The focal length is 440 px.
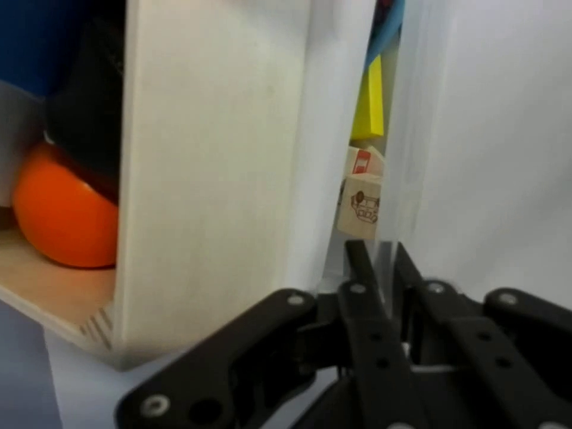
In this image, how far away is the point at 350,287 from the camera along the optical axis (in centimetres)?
12.8

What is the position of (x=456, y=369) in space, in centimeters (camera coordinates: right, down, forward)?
(3.8, 3.4, 9.5)

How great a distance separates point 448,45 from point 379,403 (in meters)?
0.204

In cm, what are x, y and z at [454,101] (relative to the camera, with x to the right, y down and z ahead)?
(8.9, -6.0, 22.9)

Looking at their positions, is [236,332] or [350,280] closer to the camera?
[236,332]

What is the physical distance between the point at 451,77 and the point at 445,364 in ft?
0.564

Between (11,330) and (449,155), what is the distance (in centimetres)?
45.8

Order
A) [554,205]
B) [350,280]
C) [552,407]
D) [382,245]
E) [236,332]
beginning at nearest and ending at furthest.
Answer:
[552,407] → [236,332] → [350,280] → [382,245] → [554,205]

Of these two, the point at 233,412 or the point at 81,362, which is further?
the point at 81,362

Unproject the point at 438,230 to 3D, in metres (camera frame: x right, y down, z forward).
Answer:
(0.085, 0.009, 0.242)

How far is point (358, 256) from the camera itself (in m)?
0.150

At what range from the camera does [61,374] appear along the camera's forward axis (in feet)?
1.594

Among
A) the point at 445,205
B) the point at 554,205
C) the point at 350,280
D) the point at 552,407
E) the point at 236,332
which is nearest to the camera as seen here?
the point at 552,407

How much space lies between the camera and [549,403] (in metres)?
0.074

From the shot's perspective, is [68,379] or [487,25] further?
[68,379]

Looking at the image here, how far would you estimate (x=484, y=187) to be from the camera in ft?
0.741

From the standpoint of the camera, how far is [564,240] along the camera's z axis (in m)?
0.209

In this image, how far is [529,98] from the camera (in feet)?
0.688

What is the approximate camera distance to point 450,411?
0.083m

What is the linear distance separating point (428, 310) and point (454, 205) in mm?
134

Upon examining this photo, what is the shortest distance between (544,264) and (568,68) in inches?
3.71

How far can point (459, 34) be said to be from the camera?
0.223 m

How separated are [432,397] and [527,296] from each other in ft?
0.168
